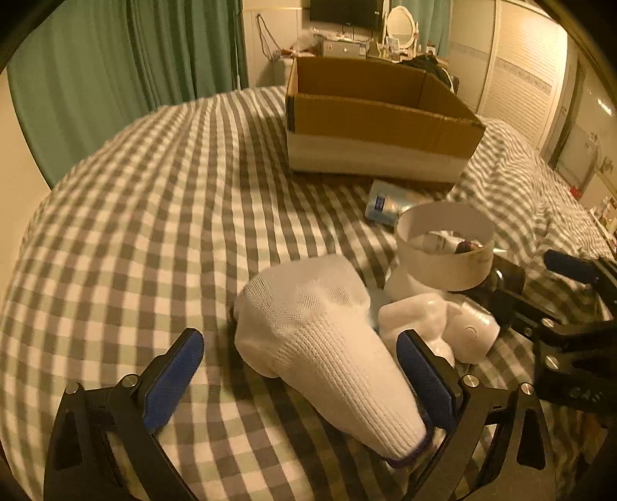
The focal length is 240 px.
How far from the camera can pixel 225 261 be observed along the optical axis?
0.518 ft

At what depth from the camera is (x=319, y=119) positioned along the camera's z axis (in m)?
0.188

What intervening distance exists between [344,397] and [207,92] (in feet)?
7.894

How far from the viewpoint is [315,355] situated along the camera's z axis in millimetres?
85

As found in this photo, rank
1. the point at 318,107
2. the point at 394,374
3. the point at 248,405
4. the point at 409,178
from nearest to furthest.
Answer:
the point at 394,374 < the point at 248,405 < the point at 318,107 < the point at 409,178

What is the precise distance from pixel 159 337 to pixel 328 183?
231mm

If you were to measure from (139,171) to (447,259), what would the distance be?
24.8cm

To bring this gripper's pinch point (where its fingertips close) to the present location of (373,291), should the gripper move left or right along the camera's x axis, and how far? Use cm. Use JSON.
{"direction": "right", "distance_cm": 5.8}

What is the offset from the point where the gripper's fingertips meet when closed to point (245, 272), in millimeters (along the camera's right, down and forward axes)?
(-38, -28, 34)

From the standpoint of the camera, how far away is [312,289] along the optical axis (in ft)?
0.329

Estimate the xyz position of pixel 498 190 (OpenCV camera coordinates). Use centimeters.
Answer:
(25.4, -9.4, 21.4)

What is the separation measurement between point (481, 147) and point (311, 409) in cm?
44.2

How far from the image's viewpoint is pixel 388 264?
20.1cm

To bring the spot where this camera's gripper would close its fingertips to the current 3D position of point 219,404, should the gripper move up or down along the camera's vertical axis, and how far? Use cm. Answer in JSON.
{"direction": "down", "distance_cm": 3.6}

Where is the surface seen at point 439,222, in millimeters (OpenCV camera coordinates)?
(116, -34, 171)

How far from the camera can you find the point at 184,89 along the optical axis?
1492mm

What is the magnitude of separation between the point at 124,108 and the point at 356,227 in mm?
1664

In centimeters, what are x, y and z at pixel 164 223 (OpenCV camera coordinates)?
(-9.5, -2.8, 14.7)

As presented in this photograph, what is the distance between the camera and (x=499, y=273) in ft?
0.443

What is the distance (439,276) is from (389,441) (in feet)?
0.365

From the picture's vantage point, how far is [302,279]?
105 mm

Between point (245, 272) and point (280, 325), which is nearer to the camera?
point (280, 325)

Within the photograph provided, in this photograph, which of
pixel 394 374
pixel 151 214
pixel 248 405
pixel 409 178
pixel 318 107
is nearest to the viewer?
pixel 394 374

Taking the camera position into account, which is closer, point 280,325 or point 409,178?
point 280,325

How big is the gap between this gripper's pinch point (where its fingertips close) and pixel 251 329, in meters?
0.036

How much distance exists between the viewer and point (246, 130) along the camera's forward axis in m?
0.279

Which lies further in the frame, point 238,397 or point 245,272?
point 245,272
